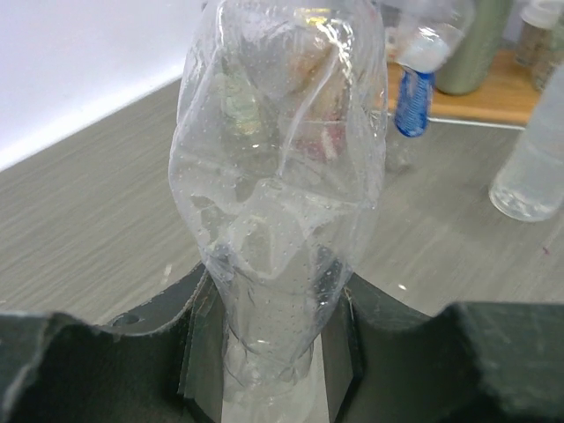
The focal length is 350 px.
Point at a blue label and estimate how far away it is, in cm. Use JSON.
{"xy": [416, 85], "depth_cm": 33.2}
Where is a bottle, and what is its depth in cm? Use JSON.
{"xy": [527, 187], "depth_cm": 33.9}
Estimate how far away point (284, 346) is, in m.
0.091
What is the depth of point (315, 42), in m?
0.079
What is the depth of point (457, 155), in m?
0.433
